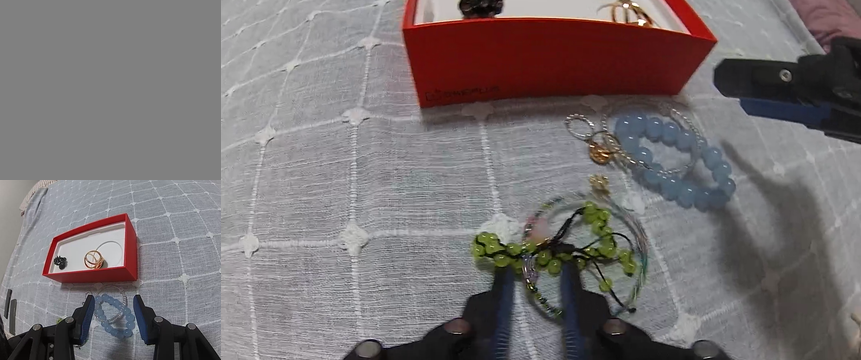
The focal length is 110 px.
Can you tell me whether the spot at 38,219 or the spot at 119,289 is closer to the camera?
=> the spot at 119,289
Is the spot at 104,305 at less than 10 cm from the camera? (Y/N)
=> N
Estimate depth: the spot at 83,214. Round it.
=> 34 cm
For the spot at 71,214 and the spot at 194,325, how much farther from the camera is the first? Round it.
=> 33 cm
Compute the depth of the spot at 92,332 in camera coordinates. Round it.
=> 17 cm
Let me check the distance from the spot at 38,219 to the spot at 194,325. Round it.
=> 93 cm
